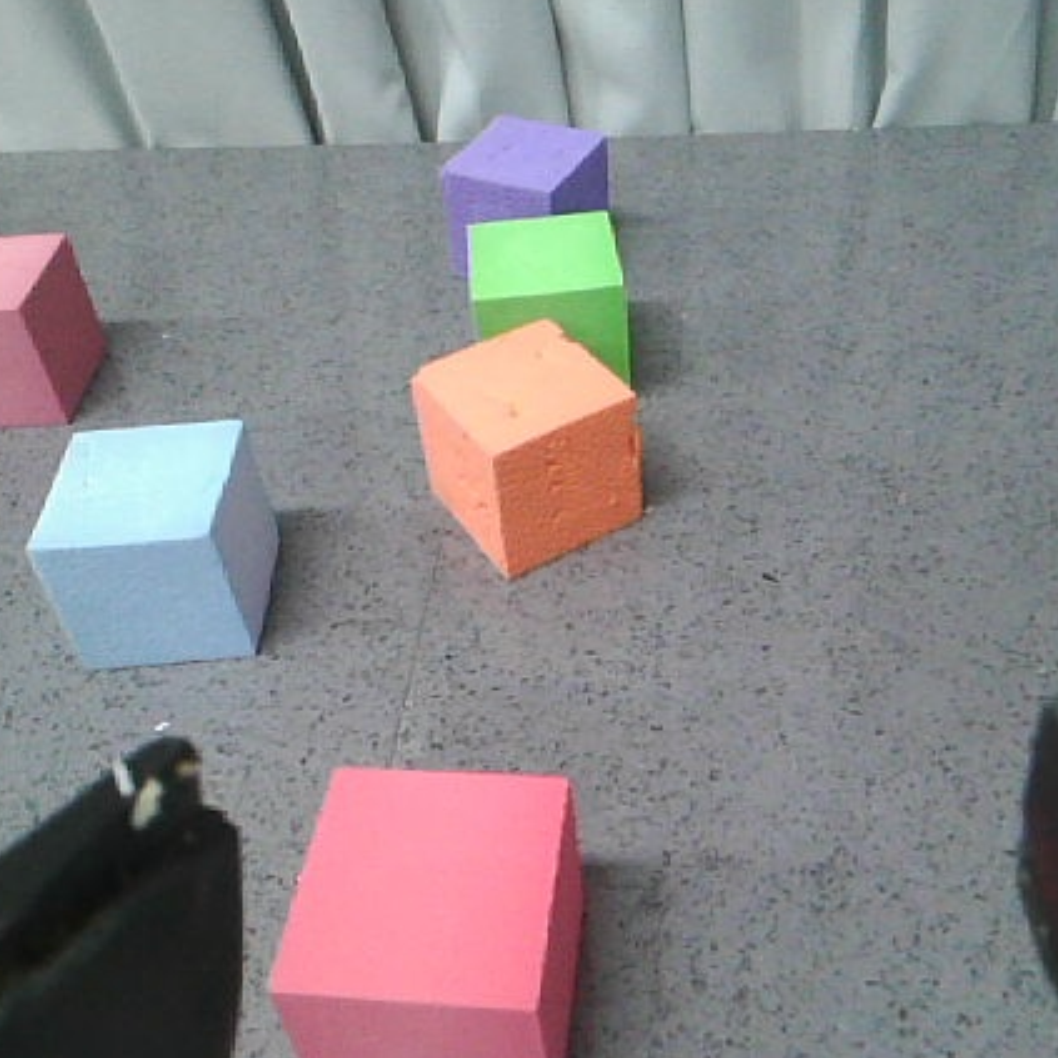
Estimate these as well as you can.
Query: I'm about to grab the block seen at <156, 541>. How wide is it? Measure in mm. Just the number.
Result: 87
Query: what depth is the block seen at <156, 541> at
Measure in mm. Just the number.
Result: 394
Query: Estimate depth: the purple cube seen at <521, 171>. Measure in mm. Just the number.
Result: 568
